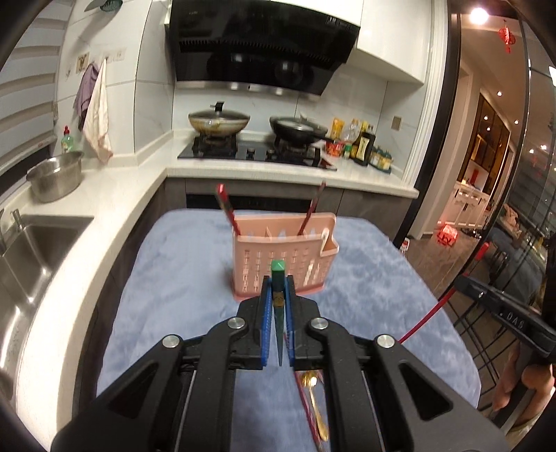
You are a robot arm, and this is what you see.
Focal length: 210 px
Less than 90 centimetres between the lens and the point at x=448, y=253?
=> no
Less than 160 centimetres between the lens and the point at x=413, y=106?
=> yes
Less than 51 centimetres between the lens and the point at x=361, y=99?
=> no
